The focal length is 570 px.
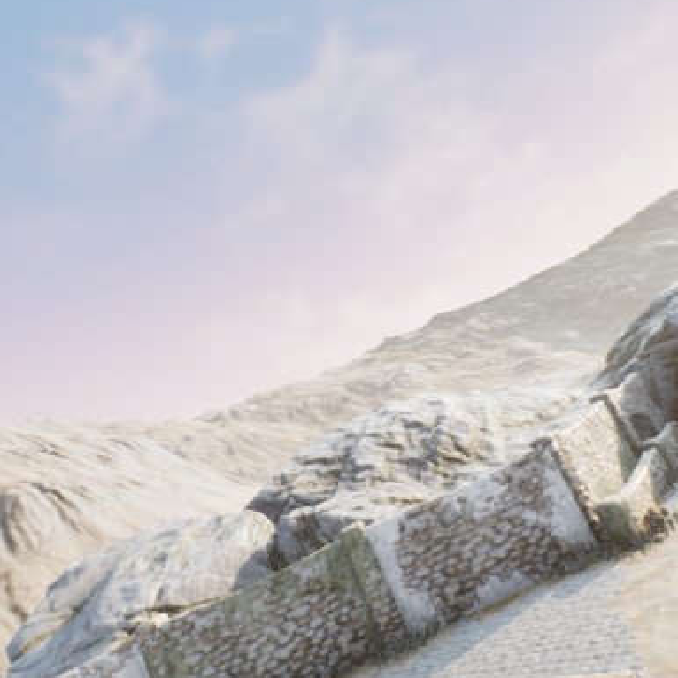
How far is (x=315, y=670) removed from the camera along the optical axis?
15.5 meters

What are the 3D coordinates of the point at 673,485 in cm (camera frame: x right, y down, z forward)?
(995, 435, 1708)

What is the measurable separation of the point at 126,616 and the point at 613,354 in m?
29.2

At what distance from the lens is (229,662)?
1578 cm

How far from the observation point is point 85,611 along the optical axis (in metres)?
19.6

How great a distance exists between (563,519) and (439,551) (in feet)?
11.2

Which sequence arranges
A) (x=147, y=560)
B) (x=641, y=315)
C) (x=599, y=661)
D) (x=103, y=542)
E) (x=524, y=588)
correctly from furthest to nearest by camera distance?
(x=103, y=542), (x=641, y=315), (x=147, y=560), (x=524, y=588), (x=599, y=661)

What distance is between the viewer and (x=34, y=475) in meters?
50.5

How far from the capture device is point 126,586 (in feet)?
63.3

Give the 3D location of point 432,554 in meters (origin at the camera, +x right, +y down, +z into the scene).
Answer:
(2.54, 5.82, 15.61)

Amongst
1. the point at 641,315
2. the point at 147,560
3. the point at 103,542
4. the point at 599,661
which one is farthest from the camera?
the point at 103,542

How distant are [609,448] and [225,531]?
44.5 ft

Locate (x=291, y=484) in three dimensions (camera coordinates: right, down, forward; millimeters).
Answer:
(-2090, 6321, 25114)

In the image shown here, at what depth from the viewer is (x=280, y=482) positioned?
26.1 m

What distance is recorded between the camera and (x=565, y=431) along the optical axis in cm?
1698

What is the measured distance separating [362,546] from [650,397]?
1592 centimetres

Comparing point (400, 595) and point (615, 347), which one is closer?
point (400, 595)

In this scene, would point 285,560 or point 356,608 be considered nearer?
point 356,608

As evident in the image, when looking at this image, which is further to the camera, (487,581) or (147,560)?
(147,560)

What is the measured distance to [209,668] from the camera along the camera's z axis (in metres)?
15.8

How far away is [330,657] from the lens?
15518mm

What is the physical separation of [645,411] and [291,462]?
622 inches

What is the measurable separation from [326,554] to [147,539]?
11.1 m
